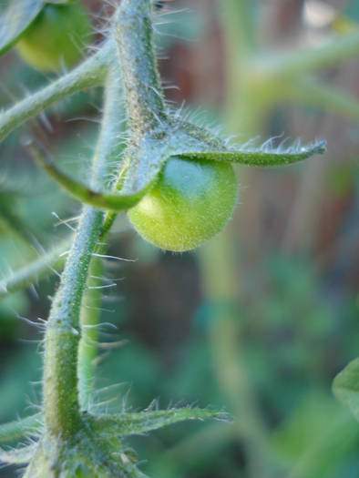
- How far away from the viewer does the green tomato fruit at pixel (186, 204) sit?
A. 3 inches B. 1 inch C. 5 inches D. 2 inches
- A.
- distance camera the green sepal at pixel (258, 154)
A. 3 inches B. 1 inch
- A.
